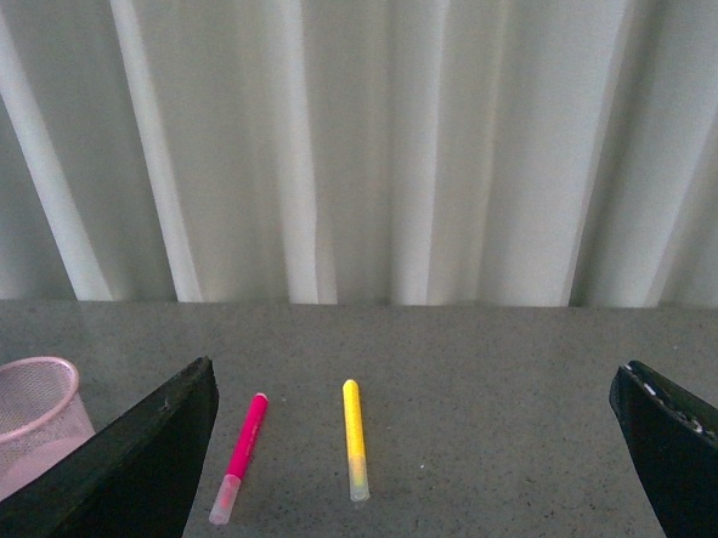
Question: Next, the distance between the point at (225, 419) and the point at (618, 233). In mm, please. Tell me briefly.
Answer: approx 518 millimetres

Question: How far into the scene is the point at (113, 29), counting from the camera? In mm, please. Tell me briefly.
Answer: 523 millimetres or so.

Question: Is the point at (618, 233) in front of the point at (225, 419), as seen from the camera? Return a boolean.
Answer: False

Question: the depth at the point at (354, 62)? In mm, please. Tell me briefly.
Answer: Looks like 519 millimetres.

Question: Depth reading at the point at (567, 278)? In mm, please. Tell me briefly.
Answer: Roughly 627 millimetres from the viewpoint.

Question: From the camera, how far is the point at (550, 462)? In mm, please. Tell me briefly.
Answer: 422 millimetres.

